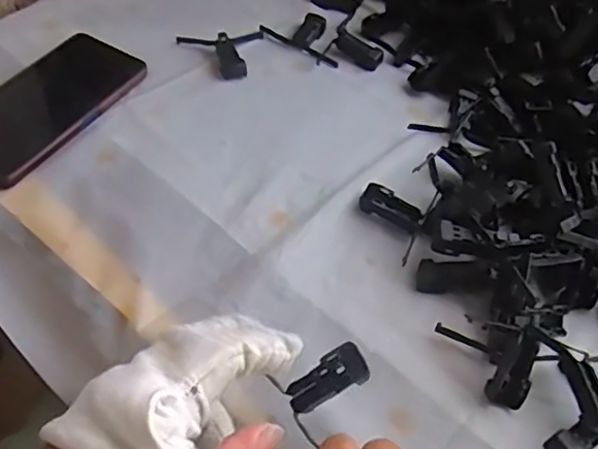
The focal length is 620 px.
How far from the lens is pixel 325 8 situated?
62.1 cm

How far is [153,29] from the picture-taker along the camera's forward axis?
1.865 feet

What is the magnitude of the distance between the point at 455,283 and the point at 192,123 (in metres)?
0.242

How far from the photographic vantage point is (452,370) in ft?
1.276

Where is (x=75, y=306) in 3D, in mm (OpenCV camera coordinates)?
(-143, 52, 398)

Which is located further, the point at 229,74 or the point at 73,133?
the point at 229,74

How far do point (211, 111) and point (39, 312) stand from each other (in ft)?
0.697

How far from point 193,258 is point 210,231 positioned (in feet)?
0.082

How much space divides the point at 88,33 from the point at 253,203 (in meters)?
0.234

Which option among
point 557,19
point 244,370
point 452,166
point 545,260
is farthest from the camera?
point 557,19

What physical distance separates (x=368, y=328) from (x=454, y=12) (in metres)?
0.326

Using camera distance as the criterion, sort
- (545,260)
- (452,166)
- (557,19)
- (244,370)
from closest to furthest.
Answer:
(244,370) → (545,260) → (452,166) → (557,19)

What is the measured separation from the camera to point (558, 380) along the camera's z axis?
0.384 metres

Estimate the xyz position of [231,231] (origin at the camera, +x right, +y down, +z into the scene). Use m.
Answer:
(-0.047, 0.005, 0.437)

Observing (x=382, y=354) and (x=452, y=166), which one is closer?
(x=382, y=354)

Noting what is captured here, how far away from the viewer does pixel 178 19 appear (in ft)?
1.915

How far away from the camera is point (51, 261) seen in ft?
1.351

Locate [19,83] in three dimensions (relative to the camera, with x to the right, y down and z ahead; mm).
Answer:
(-222, -112, 500)

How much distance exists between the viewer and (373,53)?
57.1cm

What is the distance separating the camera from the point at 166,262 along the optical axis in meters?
0.413

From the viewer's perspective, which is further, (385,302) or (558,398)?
(385,302)

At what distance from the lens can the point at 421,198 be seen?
46.8 centimetres

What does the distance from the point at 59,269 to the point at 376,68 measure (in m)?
0.330
